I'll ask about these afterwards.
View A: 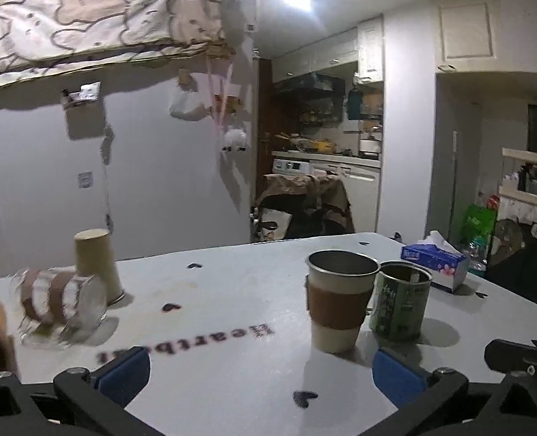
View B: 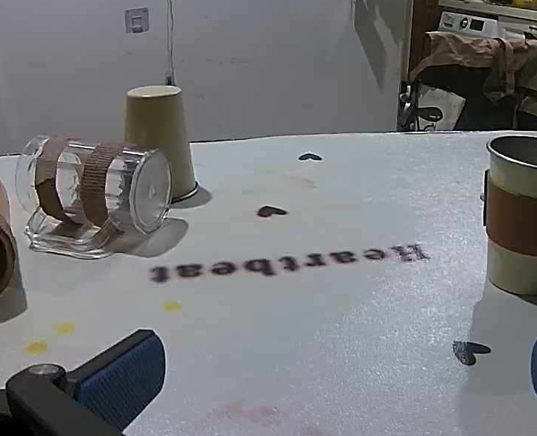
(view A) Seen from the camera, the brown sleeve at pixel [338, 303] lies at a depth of 13.3 inches.
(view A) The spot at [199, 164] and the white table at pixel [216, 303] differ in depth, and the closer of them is the white table at pixel [216, 303].
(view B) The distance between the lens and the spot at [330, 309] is 14.4 inches.
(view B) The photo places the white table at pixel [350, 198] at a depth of 21.4 inches.
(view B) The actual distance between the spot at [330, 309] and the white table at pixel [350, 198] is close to 7.8 inches.
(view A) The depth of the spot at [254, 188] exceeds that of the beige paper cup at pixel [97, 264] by 38.3 inches.
